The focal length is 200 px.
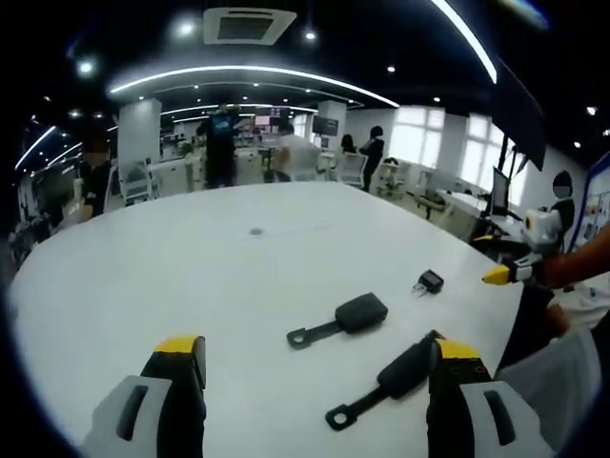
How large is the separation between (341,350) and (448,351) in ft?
0.671

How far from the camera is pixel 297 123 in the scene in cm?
561.8

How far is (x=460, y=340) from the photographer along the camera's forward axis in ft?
0.858

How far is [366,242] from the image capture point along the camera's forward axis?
55.1cm

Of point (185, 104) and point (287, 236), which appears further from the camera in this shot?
point (185, 104)

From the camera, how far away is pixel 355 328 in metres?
0.279

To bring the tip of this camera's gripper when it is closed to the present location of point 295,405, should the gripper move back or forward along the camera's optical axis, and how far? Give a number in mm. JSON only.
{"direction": "forward", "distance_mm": 64}

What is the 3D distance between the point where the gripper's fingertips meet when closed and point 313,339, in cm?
16.9

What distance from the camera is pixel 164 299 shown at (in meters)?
0.284

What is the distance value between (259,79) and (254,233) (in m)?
5.039

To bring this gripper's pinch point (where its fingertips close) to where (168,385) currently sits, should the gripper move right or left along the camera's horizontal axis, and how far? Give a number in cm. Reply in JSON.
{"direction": "left", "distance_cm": 6.1}

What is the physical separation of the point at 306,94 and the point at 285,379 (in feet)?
21.455

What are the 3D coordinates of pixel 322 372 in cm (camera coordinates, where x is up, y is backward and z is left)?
(-16.4, -22.3, -1.0)

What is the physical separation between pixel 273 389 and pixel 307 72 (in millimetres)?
5133

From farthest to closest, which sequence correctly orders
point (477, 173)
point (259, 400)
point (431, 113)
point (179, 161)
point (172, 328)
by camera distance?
1. point (431, 113)
2. point (477, 173)
3. point (179, 161)
4. point (172, 328)
5. point (259, 400)

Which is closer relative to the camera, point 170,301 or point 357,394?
point 357,394

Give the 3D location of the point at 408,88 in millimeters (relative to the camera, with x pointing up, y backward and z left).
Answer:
(3743, -3362, -2240)

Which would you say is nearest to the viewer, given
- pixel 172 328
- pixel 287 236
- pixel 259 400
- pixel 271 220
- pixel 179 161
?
pixel 259 400

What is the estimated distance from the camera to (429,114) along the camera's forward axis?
12.565ft

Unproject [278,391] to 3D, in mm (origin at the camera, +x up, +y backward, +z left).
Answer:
(-176, -193, 43)

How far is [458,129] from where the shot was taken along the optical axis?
10.981ft

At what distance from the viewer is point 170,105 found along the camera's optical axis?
3281mm

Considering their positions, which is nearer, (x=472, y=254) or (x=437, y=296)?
(x=437, y=296)

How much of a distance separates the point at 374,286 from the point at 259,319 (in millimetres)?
228

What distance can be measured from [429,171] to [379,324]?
16.980ft

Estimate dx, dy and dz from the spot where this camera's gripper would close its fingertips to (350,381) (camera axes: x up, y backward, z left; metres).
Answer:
(-0.115, -0.097, -0.042)

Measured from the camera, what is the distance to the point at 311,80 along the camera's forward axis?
12.448ft
